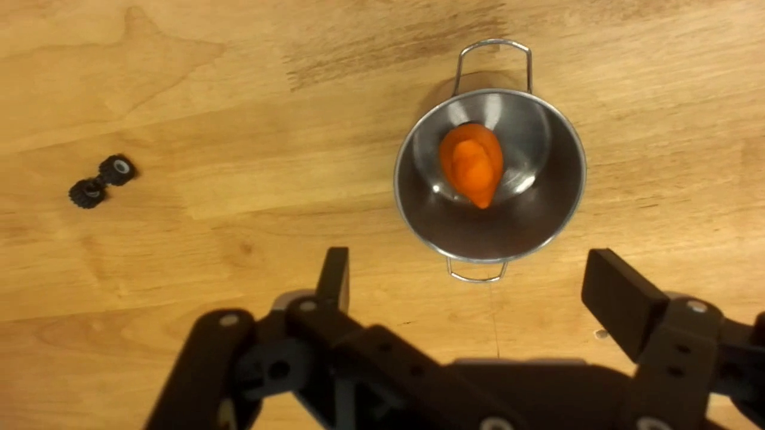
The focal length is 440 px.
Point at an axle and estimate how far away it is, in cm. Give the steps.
Pixel: (101, 180)
Edges: (74, 202), (130, 160)
Apparent size = sqrt((130 - 74)^2 + (202 - 160)^2) = 70 px
Physical size: about 5.4 cm
Depth = focal length * physical size / apparent size = 440 * 5.4 / 70 = 33.9 cm
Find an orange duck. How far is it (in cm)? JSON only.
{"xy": [471, 167], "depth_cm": 25.1}
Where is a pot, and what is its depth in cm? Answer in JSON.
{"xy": [532, 224], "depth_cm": 27.0}
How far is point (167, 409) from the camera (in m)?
0.081
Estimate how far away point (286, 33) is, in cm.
26.9
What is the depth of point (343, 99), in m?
0.284
